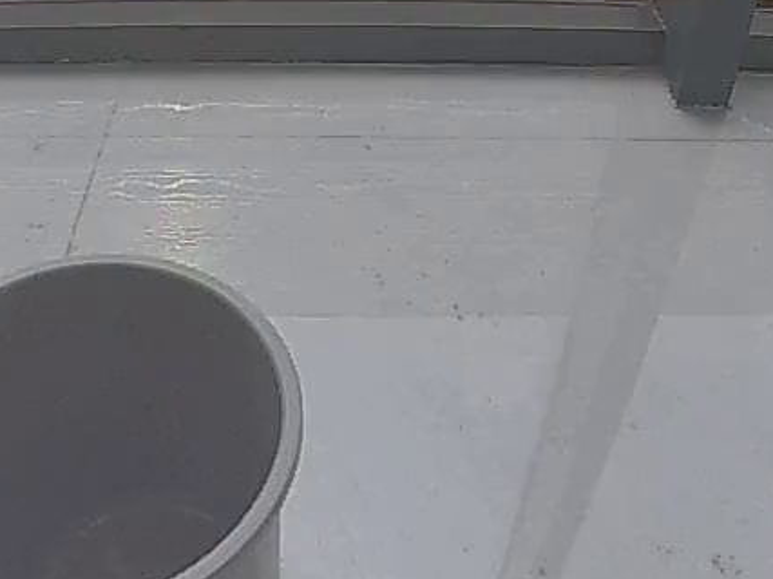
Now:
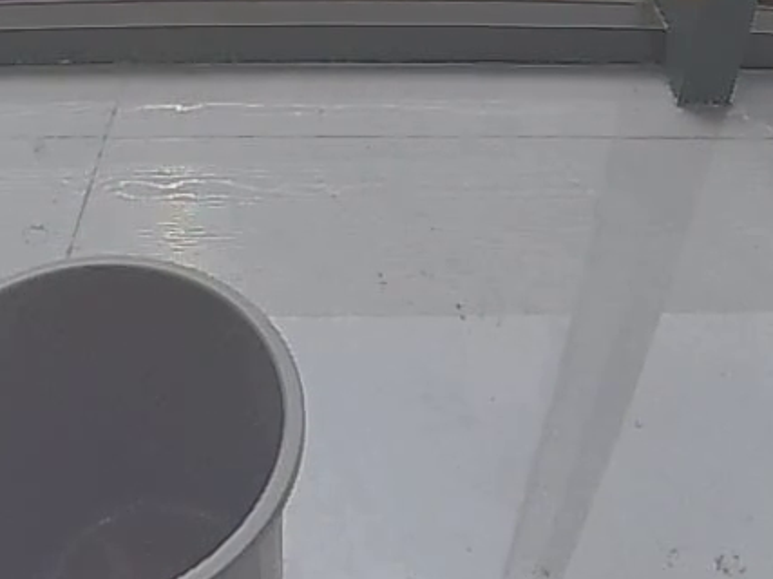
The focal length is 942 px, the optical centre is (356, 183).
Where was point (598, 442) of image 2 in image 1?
[594, 443]
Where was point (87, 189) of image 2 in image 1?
[86, 188]
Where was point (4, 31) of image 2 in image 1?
[3, 30]
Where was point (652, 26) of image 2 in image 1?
[651, 28]
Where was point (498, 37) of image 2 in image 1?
[497, 38]
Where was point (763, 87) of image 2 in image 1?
[761, 90]
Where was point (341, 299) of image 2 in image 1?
[338, 299]
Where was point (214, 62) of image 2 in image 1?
[213, 62]
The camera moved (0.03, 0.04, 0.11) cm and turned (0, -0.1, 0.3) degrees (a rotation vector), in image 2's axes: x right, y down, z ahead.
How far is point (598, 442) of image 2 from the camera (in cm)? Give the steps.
Same point in image 1: (594, 443)
Lens distortion: too large to triangulate
Depth ≈ 71.1 cm
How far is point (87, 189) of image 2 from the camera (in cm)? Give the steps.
Same point in image 1: (86, 188)
Lens distortion: small
Corrected for the turn = (86, 188) rotated by (0, 0.1, -0.3) degrees = (88, 189)
Disparity in x = 88 - 87 = 1 px, too small to triangulate
Depth ≈ 93.1 cm
